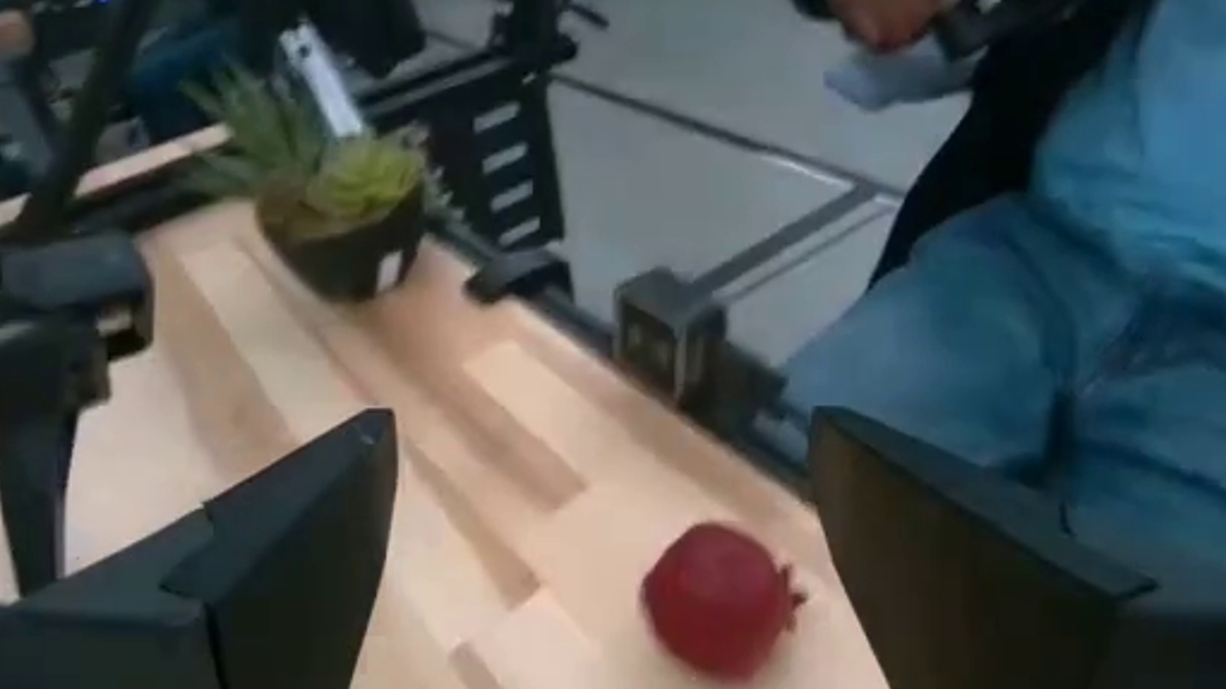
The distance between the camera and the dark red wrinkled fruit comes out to 0.23 metres.
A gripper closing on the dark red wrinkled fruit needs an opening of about 0.04 metres.
